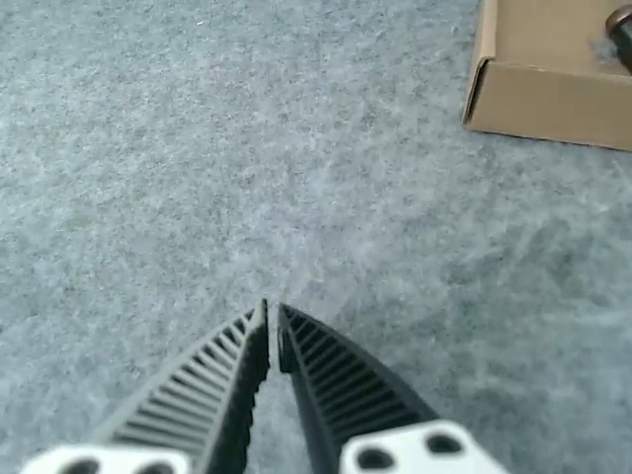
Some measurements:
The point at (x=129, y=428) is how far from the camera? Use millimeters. approximately 82 millimeters
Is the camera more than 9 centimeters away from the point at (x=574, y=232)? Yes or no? yes
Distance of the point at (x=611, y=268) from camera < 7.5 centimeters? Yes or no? no
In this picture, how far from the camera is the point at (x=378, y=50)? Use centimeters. approximately 24.7 centimeters
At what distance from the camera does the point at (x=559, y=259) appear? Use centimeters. approximately 18.2 centimeters
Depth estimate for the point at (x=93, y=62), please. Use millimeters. approximately 254 millimeters
